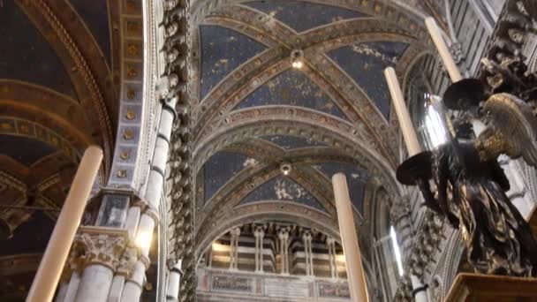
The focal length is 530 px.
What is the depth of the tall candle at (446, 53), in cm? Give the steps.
Endpoints: (427, 16), (458, 80)
Real span ≈ 40.9 cm
Apparent span = √((458 - 427)² + (80 - 16)²) = 71 px
Distance = focal length · real span / apparent span = 530 · 40.9 / 71 = 305.3 cm
